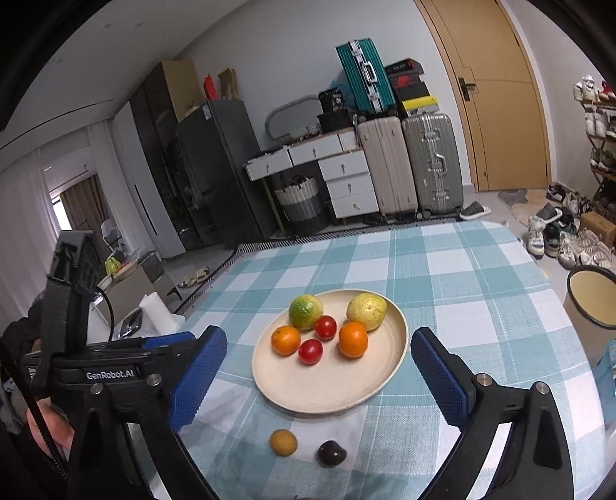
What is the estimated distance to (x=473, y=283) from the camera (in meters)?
0.320

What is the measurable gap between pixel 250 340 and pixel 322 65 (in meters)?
2.178

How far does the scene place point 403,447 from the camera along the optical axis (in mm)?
165

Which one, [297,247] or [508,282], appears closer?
[508,282]

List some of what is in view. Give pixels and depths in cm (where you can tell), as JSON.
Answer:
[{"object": "cream plate", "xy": [331, 389], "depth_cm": 25.1}, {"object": "cream bucket", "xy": [589, 308]}]

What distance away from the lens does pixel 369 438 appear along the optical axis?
0.611 feet

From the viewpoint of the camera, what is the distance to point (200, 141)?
68.16 inches

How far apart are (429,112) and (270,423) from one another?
6.546 ft

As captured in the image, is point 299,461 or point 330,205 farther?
point 330,205

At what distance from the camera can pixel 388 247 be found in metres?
0.508

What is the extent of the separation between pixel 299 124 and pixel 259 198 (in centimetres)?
76.0

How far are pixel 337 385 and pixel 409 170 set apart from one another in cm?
174.2

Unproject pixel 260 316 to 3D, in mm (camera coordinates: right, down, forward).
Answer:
(-111, 95, 430)

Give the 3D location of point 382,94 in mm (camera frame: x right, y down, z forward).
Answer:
(477, -1283, 1380)

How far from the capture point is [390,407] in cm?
21.0

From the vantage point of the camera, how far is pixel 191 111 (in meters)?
1.702

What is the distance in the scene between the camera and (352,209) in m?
1.923
